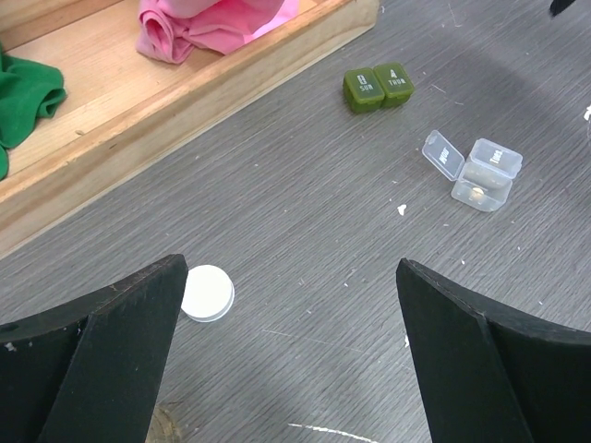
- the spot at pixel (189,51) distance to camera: 0.371 m.
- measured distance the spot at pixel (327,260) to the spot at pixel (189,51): 0.263 m.
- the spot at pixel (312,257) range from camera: 0.281 m.
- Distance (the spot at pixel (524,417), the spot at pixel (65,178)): 0.299 m.
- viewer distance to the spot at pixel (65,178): 0.265 m.
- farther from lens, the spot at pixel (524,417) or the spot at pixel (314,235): The spot at pixel (314,235).
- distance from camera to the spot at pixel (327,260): 0.280 m.
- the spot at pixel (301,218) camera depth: 0.296 m.
